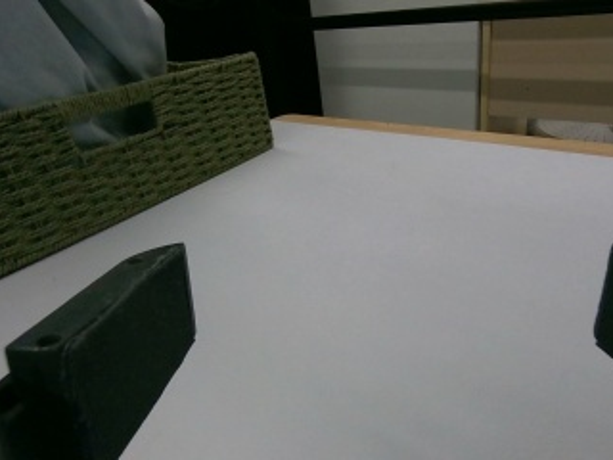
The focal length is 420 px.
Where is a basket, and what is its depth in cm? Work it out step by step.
Location: (41, 192)
Edges: (67, 99), (122, 220)
Apparent size = √((122 - 67)² + (220 - 99)²) = 133 px
True size ≈ 11.6 cm
Depth = focal length · true size / apparent size = 420 · 11.6 / 133 = 36.6 cm
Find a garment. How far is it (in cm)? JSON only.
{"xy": [45, 50], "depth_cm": 34.4}
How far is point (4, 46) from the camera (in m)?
0.326
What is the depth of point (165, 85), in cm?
41.9
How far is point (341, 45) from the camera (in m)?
1.709
